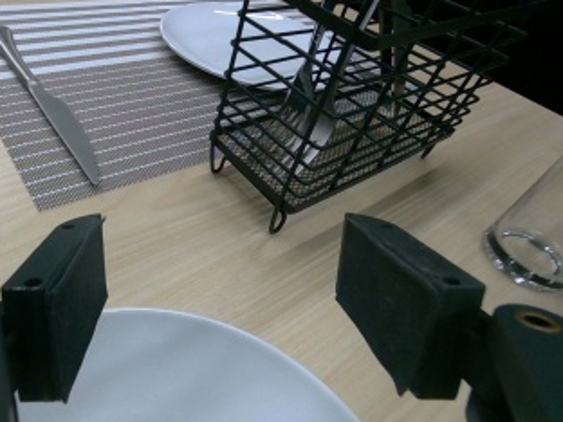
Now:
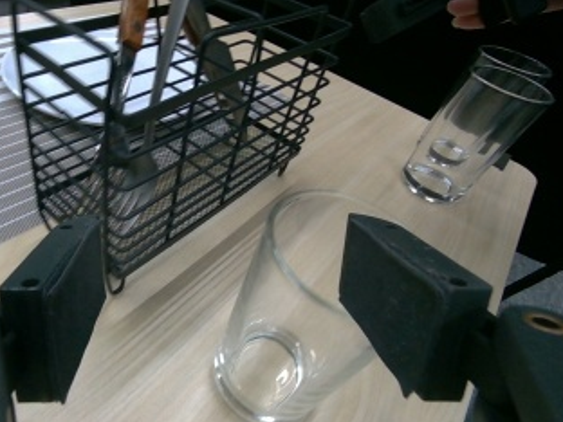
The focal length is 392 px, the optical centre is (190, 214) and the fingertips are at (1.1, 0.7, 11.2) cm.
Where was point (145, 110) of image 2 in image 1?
[386, 36]
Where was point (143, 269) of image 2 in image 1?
[301, 214]
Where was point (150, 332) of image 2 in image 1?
[307, 271]
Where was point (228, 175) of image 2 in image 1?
[394, 138]
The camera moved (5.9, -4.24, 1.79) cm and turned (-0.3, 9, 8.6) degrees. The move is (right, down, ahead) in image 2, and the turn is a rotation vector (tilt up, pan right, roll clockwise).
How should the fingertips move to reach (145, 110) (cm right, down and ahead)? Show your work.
Match in image 1: (386, 36)
Lens distortion: small
Corrected for the turn = (386, 36) rotated by (0.3, -9, -8.6) degrees = (288, 22)
Disparity in x = 288 − 145 = 143 px
Pixels from centre = 288 − 190 = 98 px
Depth = (focal length × move right − pixels from centre × move ahead) / disparity = (392 × 5.9 − 98 × 1.79) / 143 = (2312.8 − 175.42) / 143 = 2137.38 / 143 = 14.9 cm
Right of the camera = (x − centre x) × depth / focal length = (145 − 190) × 14.9 / 392 = -1.7 cm
Down from the camera = (y − centre y) × depth / focal length = (110 − 214) × 14.9 / 392 = -4.0 cm
Offset = (right, down, depth) − fingertips = (-1.7, -4.0, 14.9) − (1.1, 0.7, 11.2) = (-2.8, -4.7, 3.7) cm
Between the fingers? no
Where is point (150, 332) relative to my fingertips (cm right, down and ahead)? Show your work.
Match in image 1: (307, 271)
Lens distortion: small
Corrected for the turn = (307, 271) rotated by (0.3, -9, -8.6) degrees = (249, 254)
Disparity in x = 249 − 150 = 99 px
Pixels from centre = 249 − 190 = 59 px
Depth = (focal length × move right − pixels from centre × move ahead) / disparity = (392 × 5.9 − 59 × 1.79) / 99 = (2312.8 − 105.61) / 99 = 2207.19 / 99 = 22.3 cm
Right of the camera = (x − centre x) × depth / focal length = (150 − 190) × 22.3 / 392 = -2.3 cm
Down from the camera = (y − centre y) × depth / focal length = (332 − 214) × 22.3 / 392 = 6.7 cm
Offset = (right, down, depth) − fingertips = (-2.3, 6.7, 22.3) − (1.1, 0.7, 11.2) = (-3.4, 6.0, 11.1) cm
Between the fingers? no
